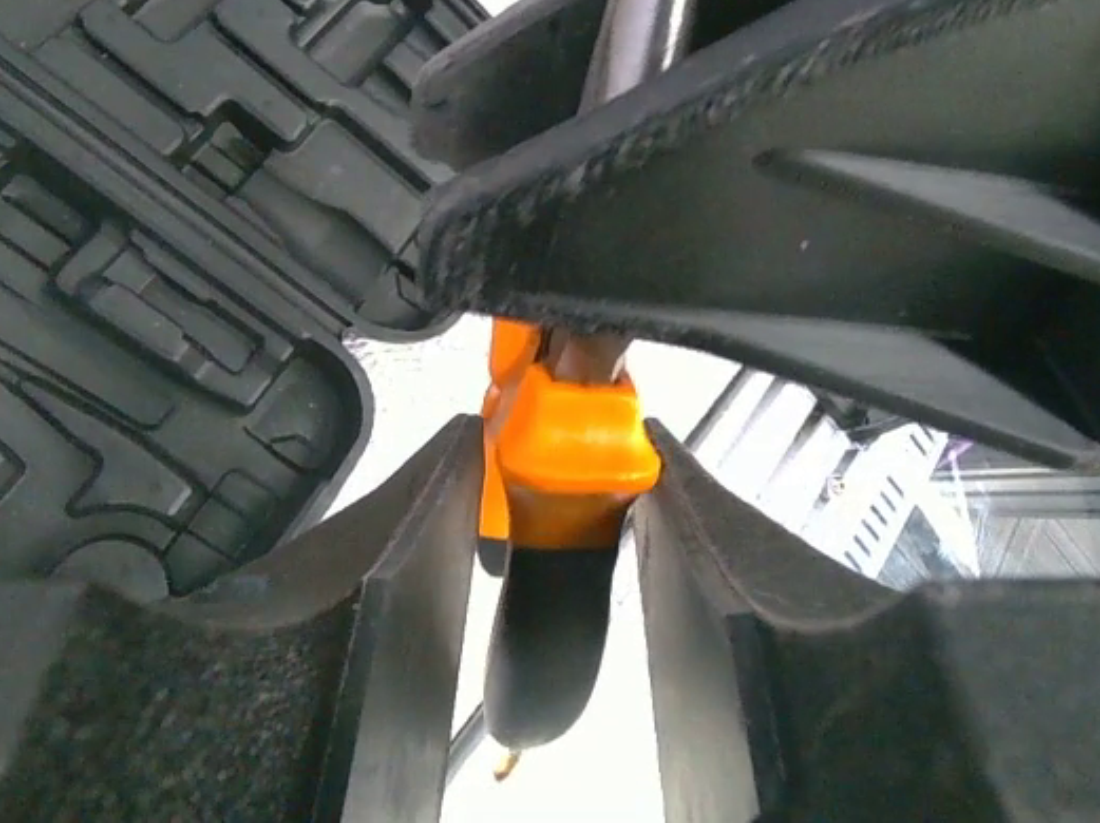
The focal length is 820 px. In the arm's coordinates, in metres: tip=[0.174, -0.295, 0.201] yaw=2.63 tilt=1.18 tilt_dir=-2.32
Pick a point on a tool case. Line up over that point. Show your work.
Tool case: at (161, 36)
Going straight down, the gripper lands at: (551, 430)
Offset right in the picture ≈ -0.069 m
Offset up in the picture ≈ 0.157 m
Picture right, in the arm's axes = (cos(yaw), sin(yaw)) = (cos(2.63), sin(2.63)) = (-0.872, 0.490)
Picture up, in the arm's axes = (-sin(yaw), cos(yaw)) = (-0.490, -0.872)
Move = offset right × picture right + offset up × picture up = -0.069 × (-0.872, 0.490) + 0.157 × (-0.490, -0.872) = (-0.017, -0.171) m
Goal = tip + move = (0.174, -0.295) + (-0.017, -0.171) = (0.157, -0.466) m
Length of the move = √((-0.017)² + (-0.171)²) = 0.172 m
Lined up before moving (within 0.02 m)? 0.172 ≥ 0.02, so no
